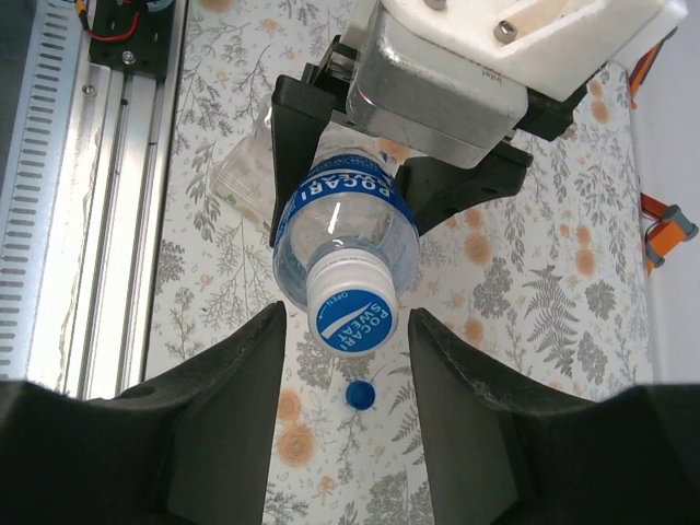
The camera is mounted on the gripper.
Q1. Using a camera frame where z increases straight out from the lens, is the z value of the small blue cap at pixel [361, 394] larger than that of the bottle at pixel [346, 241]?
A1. yes

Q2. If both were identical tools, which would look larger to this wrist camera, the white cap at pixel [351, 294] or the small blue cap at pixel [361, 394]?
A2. the white cap

